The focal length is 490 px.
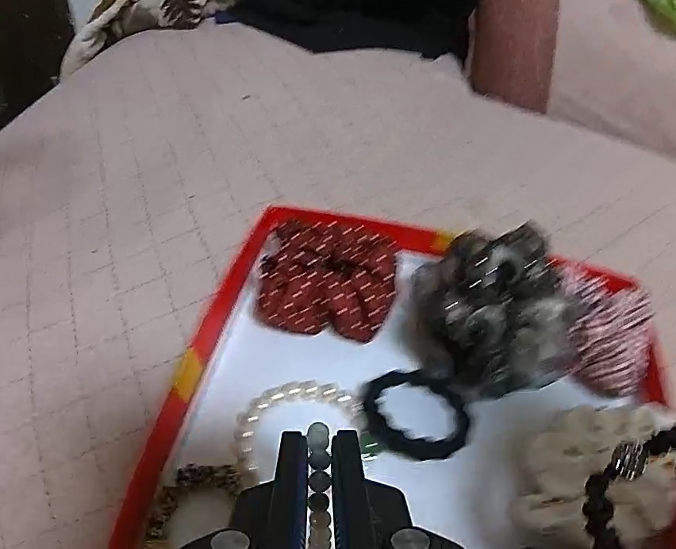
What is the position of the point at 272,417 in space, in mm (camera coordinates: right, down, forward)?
(-33, 72, 238)

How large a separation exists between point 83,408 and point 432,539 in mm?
232

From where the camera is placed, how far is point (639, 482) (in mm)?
187

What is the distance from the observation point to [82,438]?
0.23 metres

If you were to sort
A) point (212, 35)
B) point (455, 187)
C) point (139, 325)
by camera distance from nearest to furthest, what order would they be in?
1. point (139, 325)
2. point (455, 187)
3. point (212, 35)

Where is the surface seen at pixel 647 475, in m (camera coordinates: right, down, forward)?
(0.152, 0.093, 0.188)

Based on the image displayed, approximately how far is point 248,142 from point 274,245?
0.17 m

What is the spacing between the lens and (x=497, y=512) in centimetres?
20.6

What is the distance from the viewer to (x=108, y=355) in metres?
0.27

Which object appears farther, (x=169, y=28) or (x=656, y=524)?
(x=169, y=28)

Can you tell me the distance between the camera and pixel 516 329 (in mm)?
232

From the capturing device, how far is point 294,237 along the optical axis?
28.3 centimetres

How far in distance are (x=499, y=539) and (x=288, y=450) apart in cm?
15.0

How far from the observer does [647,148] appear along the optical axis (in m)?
0.53

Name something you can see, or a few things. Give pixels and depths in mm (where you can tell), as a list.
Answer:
- black braided hair tie (594,516)
- red box (197,345): 243 mm
- pale bead bracelet (320,496)

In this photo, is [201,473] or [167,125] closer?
[201,473]

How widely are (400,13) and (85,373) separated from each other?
1.890 ft

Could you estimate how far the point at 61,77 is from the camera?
0.65 m
